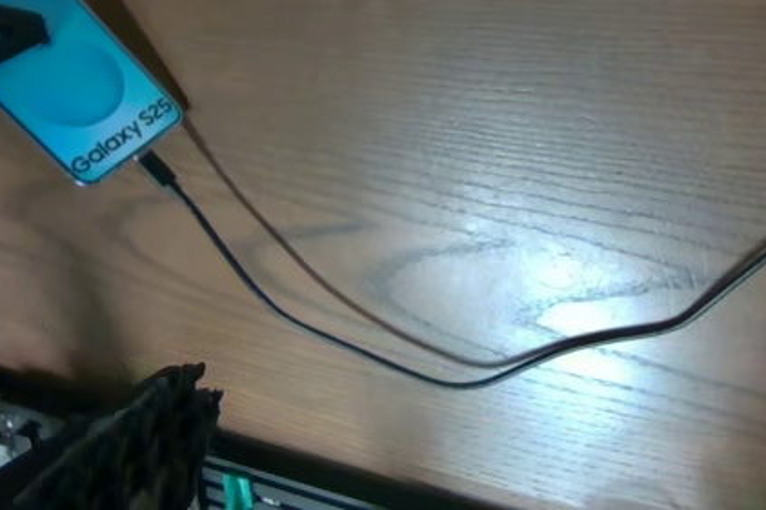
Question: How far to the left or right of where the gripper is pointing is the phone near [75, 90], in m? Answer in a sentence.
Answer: The horizontal offset in the image from the tool tip to the phone near [75, 90] is 0.221 m left.

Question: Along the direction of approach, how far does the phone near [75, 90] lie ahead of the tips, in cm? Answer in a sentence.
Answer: The axial distance from the jaws to the phone near [75, 90] is 24.1 cm.

